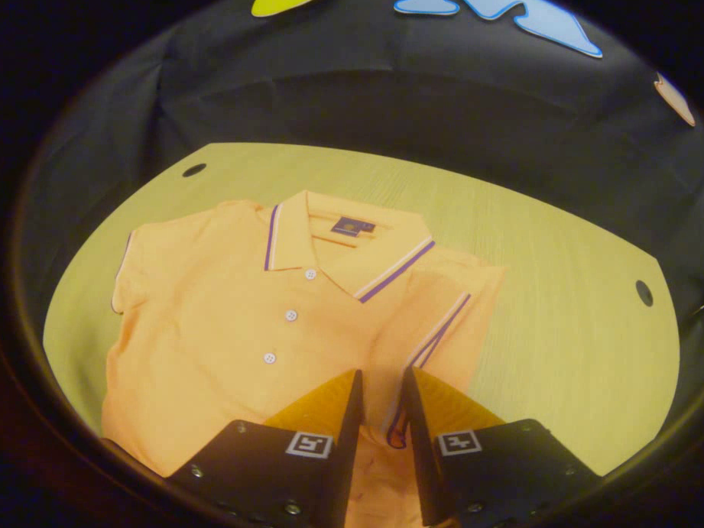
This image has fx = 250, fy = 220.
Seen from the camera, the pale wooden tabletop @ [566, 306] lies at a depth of 0.175 meters.
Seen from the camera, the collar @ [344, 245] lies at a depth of 0.231 meters.
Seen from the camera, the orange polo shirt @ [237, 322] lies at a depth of 0.177 meters.
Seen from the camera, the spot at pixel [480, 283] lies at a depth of 0.187 meters.
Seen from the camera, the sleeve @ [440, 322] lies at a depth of 0.160 meters.
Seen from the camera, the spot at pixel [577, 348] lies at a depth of 0.141 meters.
